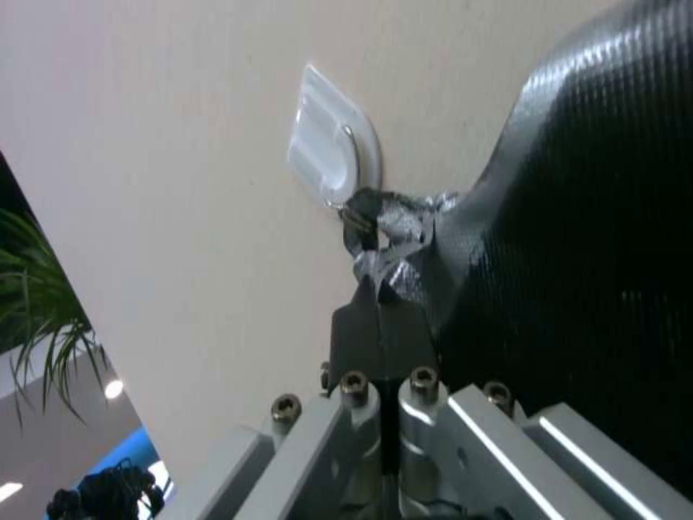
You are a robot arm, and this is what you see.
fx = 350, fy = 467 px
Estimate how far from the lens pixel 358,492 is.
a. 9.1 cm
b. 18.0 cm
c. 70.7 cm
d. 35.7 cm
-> a.
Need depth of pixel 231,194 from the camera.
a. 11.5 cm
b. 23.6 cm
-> b.
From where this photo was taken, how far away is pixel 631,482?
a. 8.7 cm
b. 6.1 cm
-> b.
